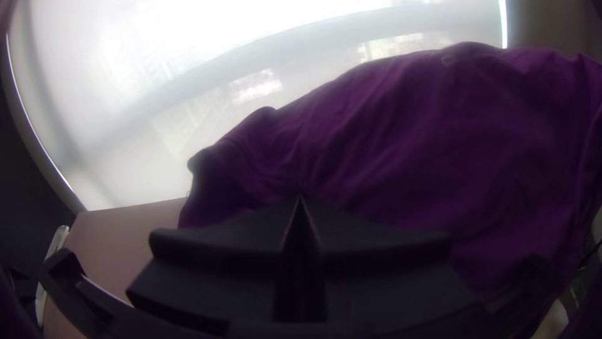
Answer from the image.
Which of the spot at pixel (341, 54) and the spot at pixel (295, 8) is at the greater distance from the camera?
The spot at pixel (341, 54)
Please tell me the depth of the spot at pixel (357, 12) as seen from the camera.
Around 31.3 centimeters
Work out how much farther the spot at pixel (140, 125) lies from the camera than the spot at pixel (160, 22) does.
Around 13.4 centimeters
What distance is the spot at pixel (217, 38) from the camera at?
Around 33.5 centimeters
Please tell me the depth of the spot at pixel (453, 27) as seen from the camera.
Around 30.7 centimeters
